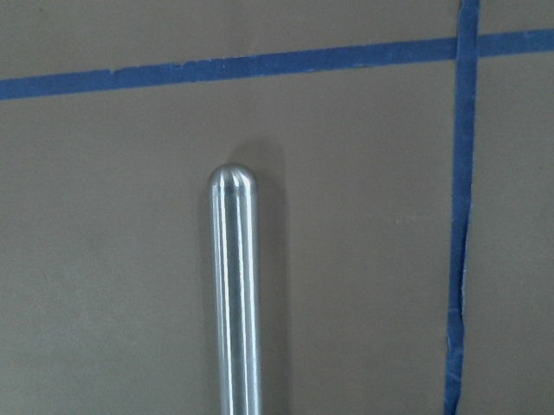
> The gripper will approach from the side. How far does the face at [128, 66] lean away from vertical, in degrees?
90
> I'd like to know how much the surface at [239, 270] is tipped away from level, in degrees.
9
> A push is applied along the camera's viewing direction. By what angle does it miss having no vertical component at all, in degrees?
73
